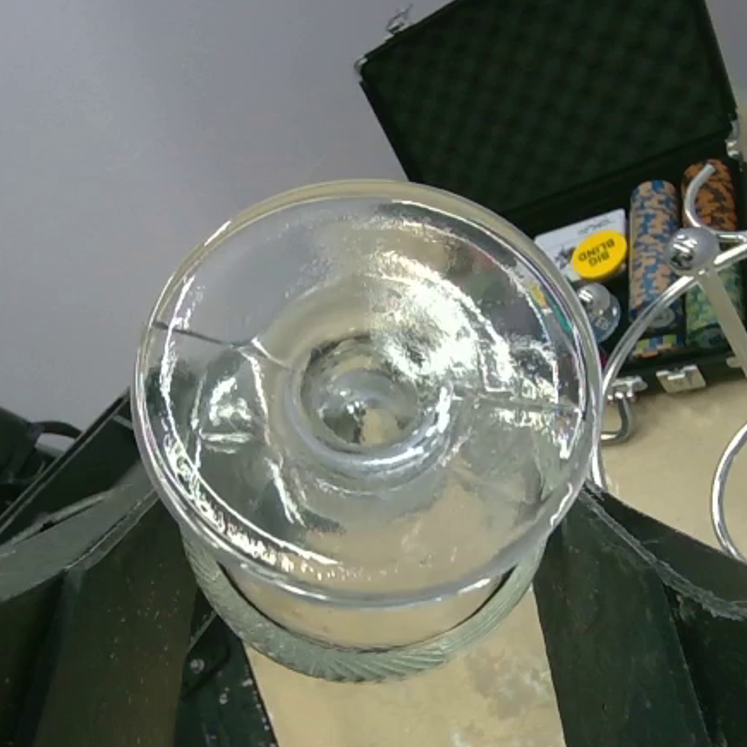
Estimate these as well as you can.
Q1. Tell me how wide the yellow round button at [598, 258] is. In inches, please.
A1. 1.8

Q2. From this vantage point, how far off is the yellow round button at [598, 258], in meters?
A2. 0.589

